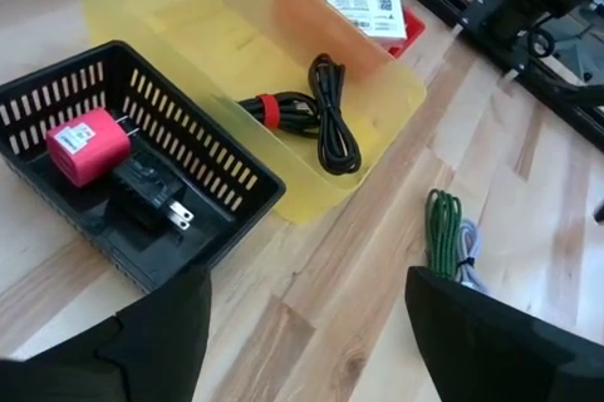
- What is the separation between the fingertips and the black basket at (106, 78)?
[a] 61.9 centimeters
[b] 24.1 centimeters
[c] 99.0 centimeters
[d] 38.6 centimeters
- [b]
- In the gripper frame, what's the up/down move from the current aim to the translucent yellow bin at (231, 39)?
[a] 8.2 centimeters up
[b] 8.2 centimeters down
- [a]
- What is the remaining forward travel for the fingers to reach the translucent yellow bin?
[a] 17.4 centimeters
[b] 34.4 centimeters
[c] 12.3 centimeters
[d] 24.5 centimeters
- [b]
- What's the approach-axis offset to the black plug from the fingertips?
[a] 14.9 centimeters
[b] 52.2 centimeters
[c] 34.3 centimeters
[d] 22.6 centimeters
- [a]
